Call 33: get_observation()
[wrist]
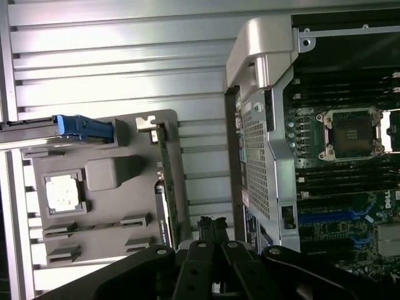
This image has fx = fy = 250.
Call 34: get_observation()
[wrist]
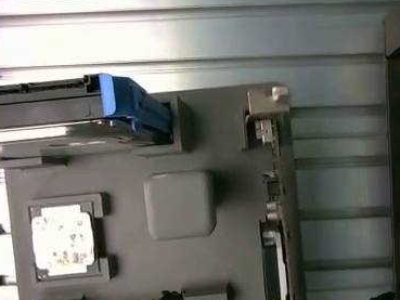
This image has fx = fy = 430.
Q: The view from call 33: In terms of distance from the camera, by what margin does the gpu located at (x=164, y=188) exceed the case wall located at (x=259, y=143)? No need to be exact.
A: Something like 2 inches.
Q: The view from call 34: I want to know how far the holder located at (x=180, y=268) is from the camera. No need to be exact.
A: About 13 inches.
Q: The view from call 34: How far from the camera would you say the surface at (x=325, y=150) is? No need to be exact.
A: 13 inches.
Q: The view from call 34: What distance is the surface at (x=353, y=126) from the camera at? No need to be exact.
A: The depth is 13 inches.
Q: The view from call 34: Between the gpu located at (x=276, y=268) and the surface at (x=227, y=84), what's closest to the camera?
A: The gpu located at (x=276, y=268), it seems.
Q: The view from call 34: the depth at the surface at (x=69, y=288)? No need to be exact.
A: Roughly 13 inches from the viewpoint.
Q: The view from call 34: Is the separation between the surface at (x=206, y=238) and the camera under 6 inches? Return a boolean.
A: false
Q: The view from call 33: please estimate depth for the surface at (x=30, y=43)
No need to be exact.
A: 15 inches from the camera.
